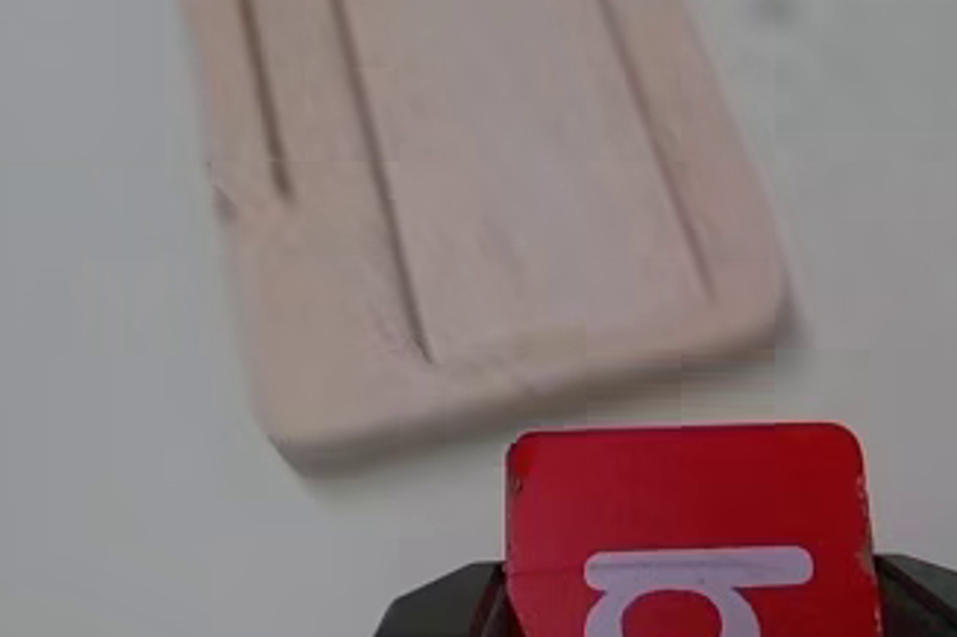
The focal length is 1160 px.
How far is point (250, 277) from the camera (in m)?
0.120
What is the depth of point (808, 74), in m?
0.135
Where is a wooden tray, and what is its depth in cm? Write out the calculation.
Location: (491, 204)
Edge pixels: (209, 127), (692, 28)
Span in the image = √((692 − 209)² + (127 − 28)²) = 493 px
Actual span ≈ 5.6 cm
Depth = focal length × actual span ÷ span in the image = 1160 × 5.6 ÷ 493 = 13.2 cm
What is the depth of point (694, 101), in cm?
13.0
